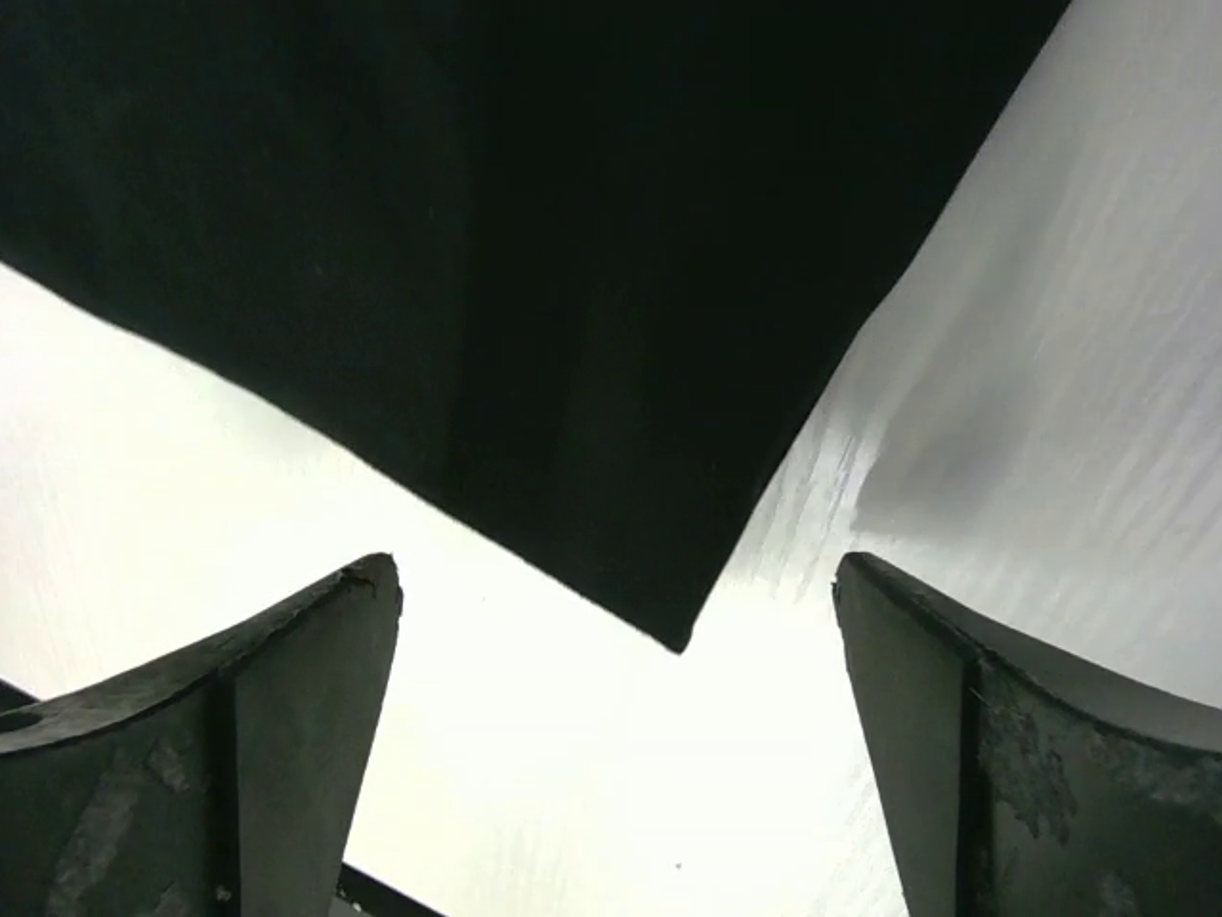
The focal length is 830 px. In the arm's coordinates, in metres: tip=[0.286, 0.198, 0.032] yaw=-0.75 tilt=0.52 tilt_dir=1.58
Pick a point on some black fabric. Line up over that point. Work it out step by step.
Black fabric: at (520, 230)
Where the gripper would land: (658, 506)
Error right in the picture ≈ -0.026 m
Error up in the picture ≈ 0.054 m
Picture right, in the arm's axes = (cos(yaw), sin(yaw)) = (cos(-0.75), sin(-0.75)) = (0.732, -0.682)
Picture up, in the arm's axes = (-sin(yaw), cos(yaw)) = (0.682, 0.732)
Move = error right · picture right + error up · picture up = -0.026 · (0.732, -0.682) + 0.054 · (0.682, 0.732) = (0.018, 0.057) m
Goal = tip + move = (0.286, 0.198) + (0.018, 0.057) = (0.304, 0.255) m
Distance to move = √(0.018² + 0.057²) = 0.060 m
Lined up to begin with (within 0.02 m)? 0.060 ≥ 0.02, so no
